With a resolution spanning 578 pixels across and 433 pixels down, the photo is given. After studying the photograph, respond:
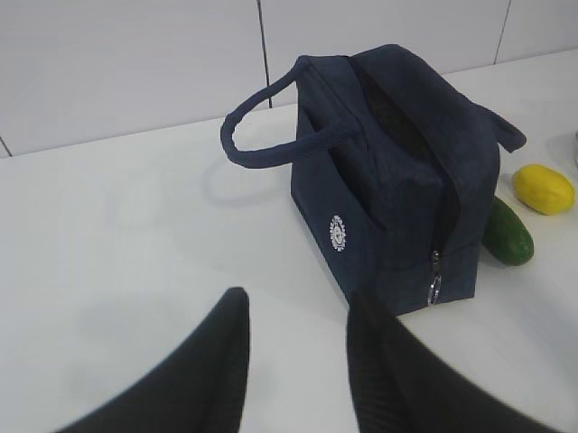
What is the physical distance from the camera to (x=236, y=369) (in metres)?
0.099

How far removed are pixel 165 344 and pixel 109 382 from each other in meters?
0.057

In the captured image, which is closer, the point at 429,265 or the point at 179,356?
the point at 179,356

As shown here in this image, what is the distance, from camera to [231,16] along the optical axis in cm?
61.0

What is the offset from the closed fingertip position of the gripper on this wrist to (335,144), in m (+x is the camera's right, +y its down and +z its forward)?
(0.034, -0.081, 0.236)

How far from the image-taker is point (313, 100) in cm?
41.7

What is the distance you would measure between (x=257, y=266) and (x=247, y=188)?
130 millimetres

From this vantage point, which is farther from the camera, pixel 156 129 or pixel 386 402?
pixel 156 129

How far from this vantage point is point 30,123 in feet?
2.065

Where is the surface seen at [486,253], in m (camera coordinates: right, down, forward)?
(0.216, 0.056, 0.490)

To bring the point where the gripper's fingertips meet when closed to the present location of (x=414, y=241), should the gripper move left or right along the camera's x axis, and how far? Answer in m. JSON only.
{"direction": "right", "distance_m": 0.099}

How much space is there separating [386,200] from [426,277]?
0.097 metres

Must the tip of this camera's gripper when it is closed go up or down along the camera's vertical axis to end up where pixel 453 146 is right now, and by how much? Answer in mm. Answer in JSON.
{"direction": "up", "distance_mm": 79}

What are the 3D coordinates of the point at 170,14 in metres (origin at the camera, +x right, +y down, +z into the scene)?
(-0.156, -0.245, 0.587)

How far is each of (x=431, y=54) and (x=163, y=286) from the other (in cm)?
56.7

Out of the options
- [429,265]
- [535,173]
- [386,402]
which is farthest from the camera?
[535,173]

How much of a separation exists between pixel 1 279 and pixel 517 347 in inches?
21.16

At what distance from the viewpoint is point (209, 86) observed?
2.192 ft

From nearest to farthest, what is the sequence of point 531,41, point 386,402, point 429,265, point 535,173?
point 386,402
point 429,265
point 535,173
point 531,41

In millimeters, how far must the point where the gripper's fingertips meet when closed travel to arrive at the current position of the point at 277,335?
325

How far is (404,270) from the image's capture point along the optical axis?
375mm

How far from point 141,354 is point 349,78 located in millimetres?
321

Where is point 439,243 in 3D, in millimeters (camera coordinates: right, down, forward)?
(124, 34, 368)

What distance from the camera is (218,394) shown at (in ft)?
0.259

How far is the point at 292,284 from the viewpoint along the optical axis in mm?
472

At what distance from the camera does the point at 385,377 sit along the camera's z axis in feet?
0.253

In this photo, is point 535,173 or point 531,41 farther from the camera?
point 531,41
